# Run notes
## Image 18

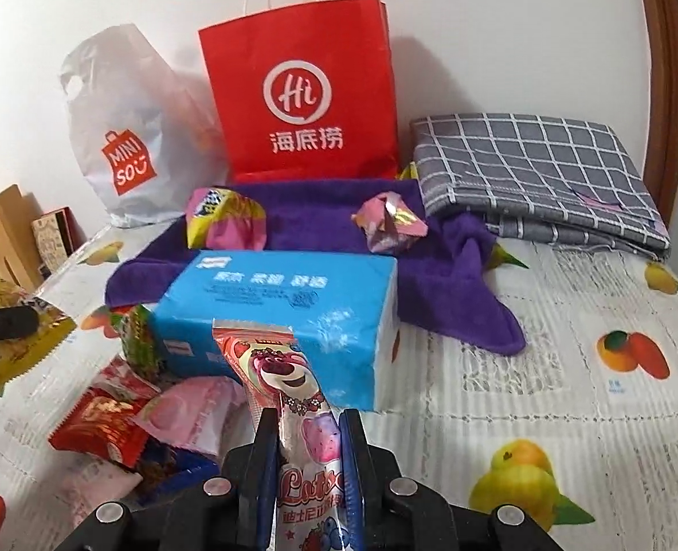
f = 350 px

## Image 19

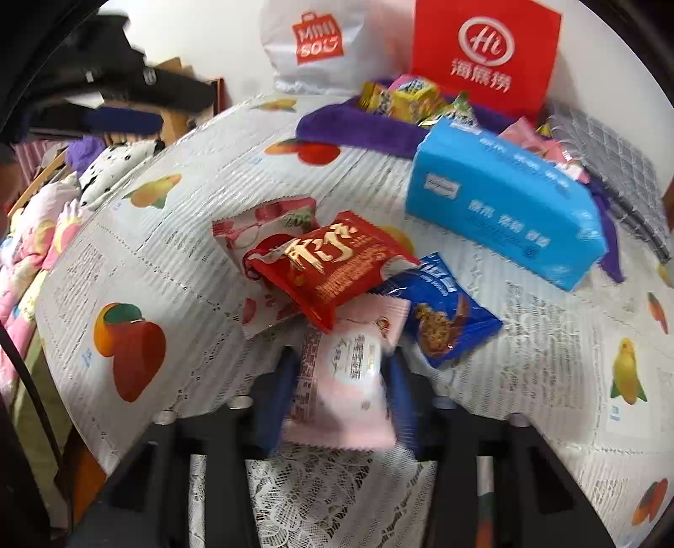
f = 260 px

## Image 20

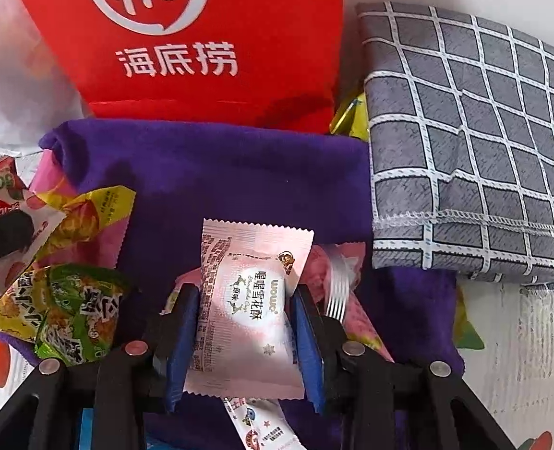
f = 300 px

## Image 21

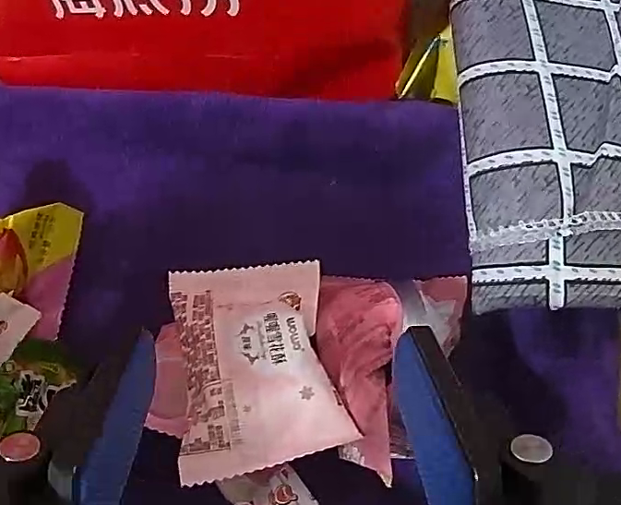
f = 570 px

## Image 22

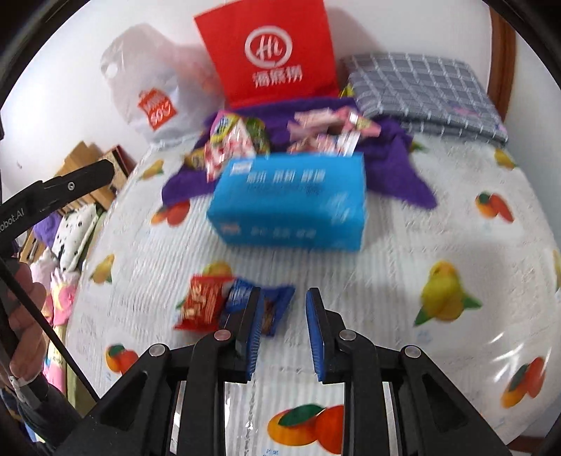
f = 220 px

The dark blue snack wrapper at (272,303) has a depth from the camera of 191 mm.
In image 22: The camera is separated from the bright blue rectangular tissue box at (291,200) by 188 mm.
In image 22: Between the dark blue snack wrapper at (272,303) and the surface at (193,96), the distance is 425 mm.
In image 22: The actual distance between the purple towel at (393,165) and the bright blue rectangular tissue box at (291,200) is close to 132 mm.
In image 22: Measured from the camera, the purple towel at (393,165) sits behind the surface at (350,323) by 40 mm.
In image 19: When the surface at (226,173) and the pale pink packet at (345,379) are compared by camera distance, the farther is the surface at (226,173).
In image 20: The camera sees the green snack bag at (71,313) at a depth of 128 mm.
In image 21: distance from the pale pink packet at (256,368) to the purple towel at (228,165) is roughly 124 mm
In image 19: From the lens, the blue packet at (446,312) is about 124 mm away.
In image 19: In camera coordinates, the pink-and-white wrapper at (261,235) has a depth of 129 mm.
